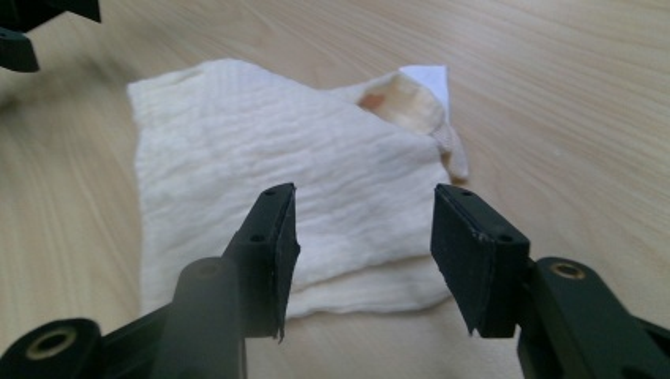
the spot at pixel (316, 286) distance to camera	5.7 inches
3D dist the spot at pixel (114, 79) to the spot at pixel (316, 286)	10.5 inches
the spot at pixel (338, 122) depth estimate	6.2 inches
shallower of the spot at pixel (163, 209) and the spot at pixel (114, 79)	the spot at pixel (163, 209)
camera range to the spot at pixel (414, 130)	7.3 inches
farther from camera (the spot at pixel (394, 272) vs the spot at pixel (215, 37))	the spot at pixel (215, 37)
the spot at pixel (414, 130) to the spot at pixel (338, 122) dist	2.0 inches
the spot at pixel (163, 209) to the spot at pixel (215, 37) dist	7.7 inches
